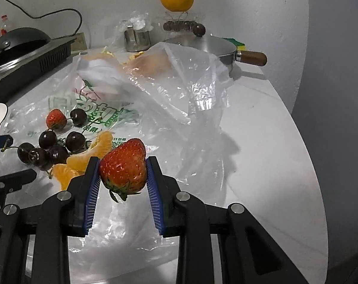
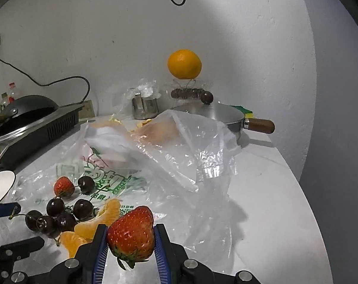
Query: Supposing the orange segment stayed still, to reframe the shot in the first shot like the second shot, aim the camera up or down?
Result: Up
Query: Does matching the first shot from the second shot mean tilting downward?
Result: Yes
